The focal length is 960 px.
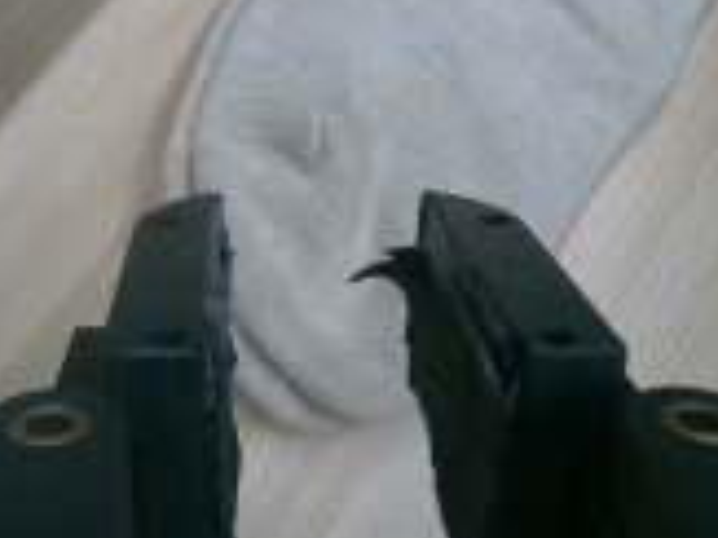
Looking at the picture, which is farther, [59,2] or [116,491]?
[59,2]

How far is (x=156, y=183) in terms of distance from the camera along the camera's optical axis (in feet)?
0.580

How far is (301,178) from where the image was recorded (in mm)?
187

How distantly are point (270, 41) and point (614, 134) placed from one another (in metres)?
0.077

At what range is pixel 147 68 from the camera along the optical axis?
0.181 meters

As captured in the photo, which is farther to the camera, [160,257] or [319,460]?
[319,460]

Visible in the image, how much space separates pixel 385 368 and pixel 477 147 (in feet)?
0.166

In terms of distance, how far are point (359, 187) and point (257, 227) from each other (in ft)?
0.074

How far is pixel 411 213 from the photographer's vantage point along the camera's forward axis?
19.3cm

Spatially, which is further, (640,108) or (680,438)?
(640,108)

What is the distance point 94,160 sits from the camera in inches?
6.84

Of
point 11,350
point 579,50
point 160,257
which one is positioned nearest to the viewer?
point 160,257

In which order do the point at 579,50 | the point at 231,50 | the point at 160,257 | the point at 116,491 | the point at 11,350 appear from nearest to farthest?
the point at 116,491
the point at 160,257
the point at 11,350
the point at 231,50
the point at 579,50

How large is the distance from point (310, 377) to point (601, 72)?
0.094m

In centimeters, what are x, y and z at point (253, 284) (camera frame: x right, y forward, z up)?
(-2.0, 17.9, -0.3)

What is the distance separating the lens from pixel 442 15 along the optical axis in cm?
20.4

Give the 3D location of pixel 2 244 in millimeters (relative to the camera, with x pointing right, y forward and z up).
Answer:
(-64, 165, 4)

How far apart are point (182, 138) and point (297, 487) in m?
0.069

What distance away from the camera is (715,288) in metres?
0.213

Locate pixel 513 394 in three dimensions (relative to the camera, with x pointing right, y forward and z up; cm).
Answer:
(1.2, 8.1, -1.0)

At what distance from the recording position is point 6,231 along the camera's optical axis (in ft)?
0.544

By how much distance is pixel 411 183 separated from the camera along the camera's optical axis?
0.194m
